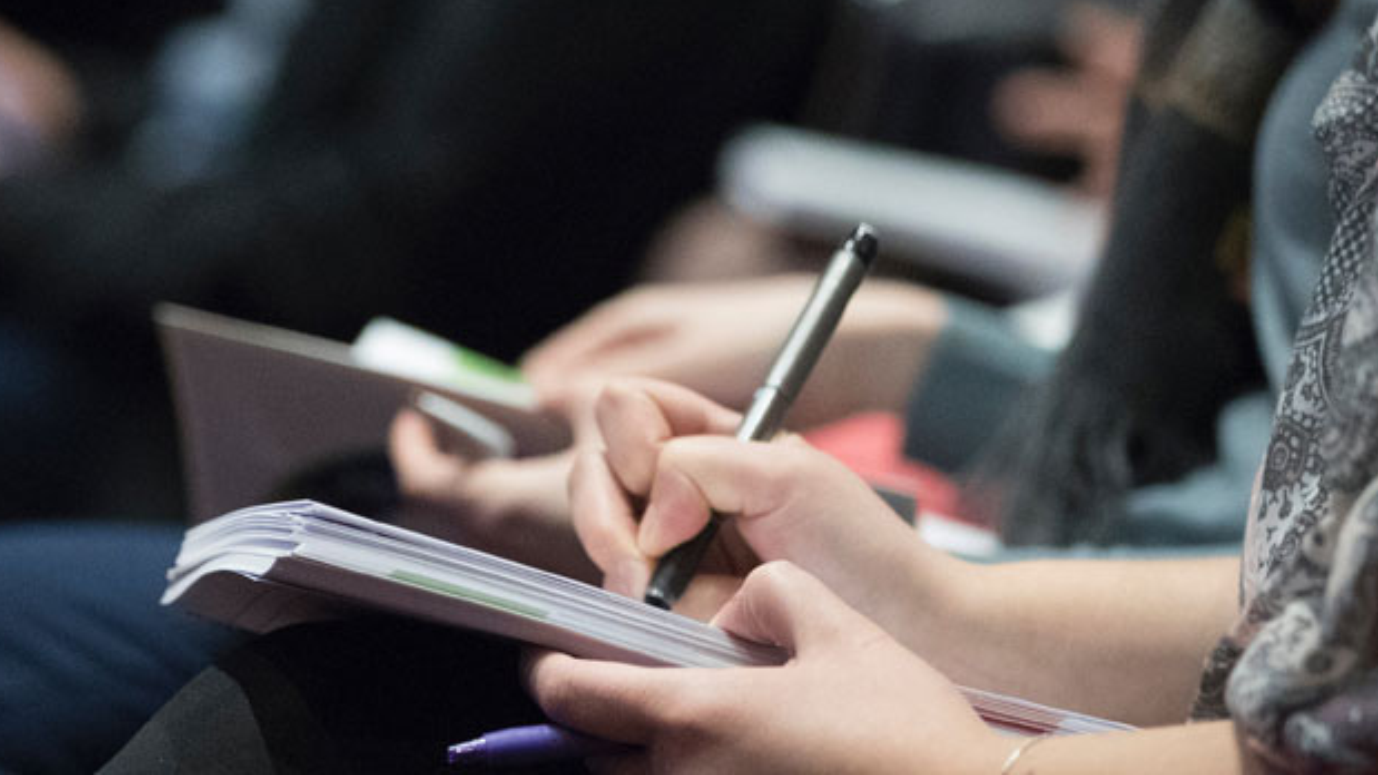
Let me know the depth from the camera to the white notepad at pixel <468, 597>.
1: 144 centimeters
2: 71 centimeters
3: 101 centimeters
3
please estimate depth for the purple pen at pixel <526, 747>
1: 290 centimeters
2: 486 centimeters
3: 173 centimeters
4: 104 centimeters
4
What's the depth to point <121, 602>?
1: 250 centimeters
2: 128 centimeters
2
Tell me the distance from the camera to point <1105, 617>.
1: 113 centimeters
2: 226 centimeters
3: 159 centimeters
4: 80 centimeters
1
